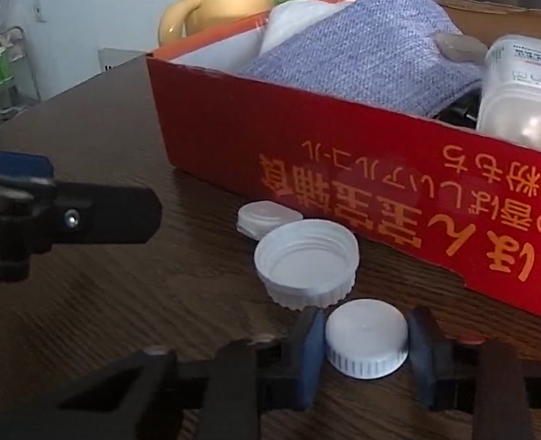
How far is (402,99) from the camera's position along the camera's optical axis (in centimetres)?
21.0

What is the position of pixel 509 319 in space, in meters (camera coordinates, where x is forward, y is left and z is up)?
(0.165, -0.089, -0.039)

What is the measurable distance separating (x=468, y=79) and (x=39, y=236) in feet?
0.66

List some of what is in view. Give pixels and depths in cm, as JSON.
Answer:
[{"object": "small white cap", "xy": [367, 347], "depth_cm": 12.6}, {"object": "counter", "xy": [117, 288], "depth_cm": 21.5}, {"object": "red box", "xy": [496, 210], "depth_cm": 15.0}, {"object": "flat lid", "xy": [269, 220], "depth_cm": 21.6}, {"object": "larger open cap", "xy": [308, 263], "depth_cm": 18.1}]

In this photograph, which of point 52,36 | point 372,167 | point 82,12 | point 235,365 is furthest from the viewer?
point 52,36

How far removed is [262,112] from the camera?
0.674ft

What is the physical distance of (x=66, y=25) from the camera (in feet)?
4.44

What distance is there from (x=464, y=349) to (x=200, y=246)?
157 millimetres

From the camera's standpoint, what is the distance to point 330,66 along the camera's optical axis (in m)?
0.23

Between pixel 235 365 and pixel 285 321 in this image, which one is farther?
pixel 285 321

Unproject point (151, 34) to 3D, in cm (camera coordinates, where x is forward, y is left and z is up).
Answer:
(109.6, 30.1, 43.8)

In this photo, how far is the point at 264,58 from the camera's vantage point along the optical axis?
250mm

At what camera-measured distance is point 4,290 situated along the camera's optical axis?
0.23 meters

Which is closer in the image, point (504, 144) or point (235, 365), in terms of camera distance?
point (235, 365)

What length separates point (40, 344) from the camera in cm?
19.2

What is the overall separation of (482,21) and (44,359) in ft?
1.17

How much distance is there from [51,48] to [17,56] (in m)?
0.22

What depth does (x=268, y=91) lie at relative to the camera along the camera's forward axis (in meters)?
0.20
